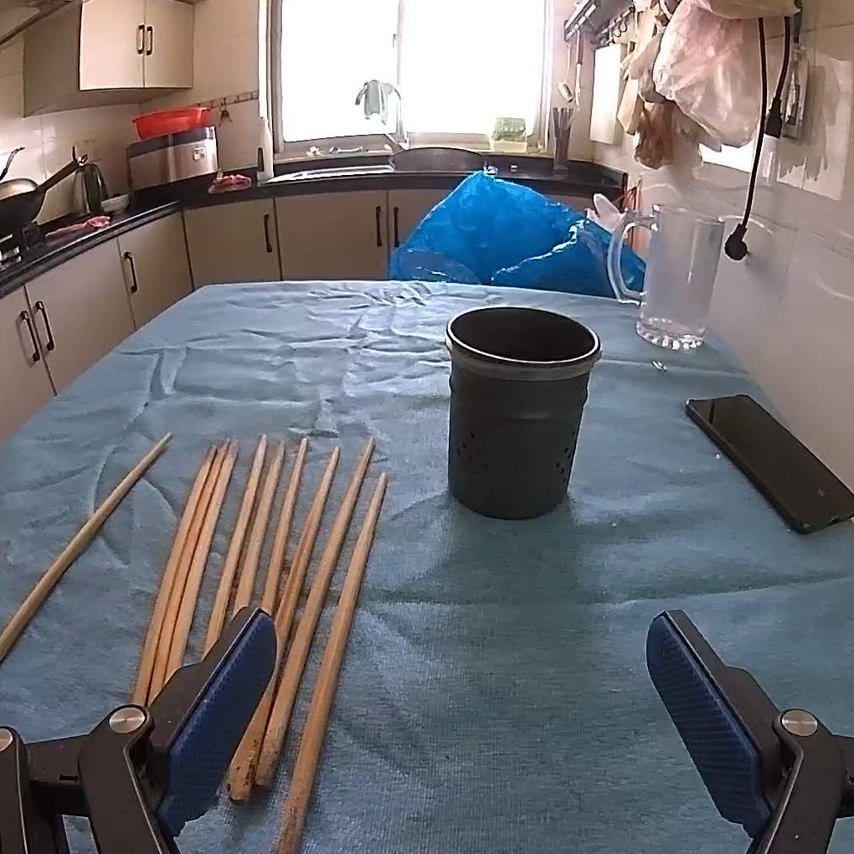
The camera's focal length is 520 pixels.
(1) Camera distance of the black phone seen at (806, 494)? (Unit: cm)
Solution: around 30.5 centimeters
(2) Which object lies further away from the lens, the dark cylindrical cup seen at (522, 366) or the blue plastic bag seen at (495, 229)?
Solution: the blue plastic bag
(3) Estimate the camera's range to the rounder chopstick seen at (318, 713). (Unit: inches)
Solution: around 7.3 inches
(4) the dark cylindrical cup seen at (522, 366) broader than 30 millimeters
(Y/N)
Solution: Y
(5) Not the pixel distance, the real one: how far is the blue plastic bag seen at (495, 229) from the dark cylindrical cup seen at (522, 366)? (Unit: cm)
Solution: around 71.1 centimeters
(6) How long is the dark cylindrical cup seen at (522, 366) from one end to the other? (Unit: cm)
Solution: around 12.4 centimeters
